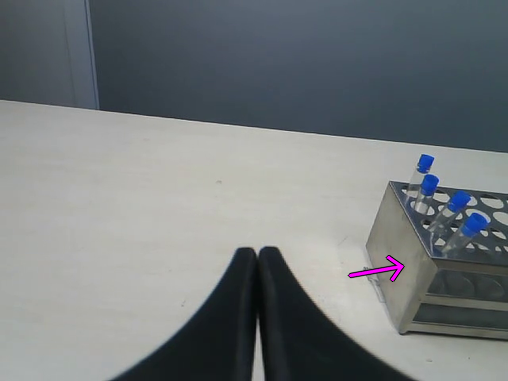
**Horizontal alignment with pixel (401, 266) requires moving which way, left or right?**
Right

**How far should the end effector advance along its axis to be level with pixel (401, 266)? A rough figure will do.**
207 millimeters

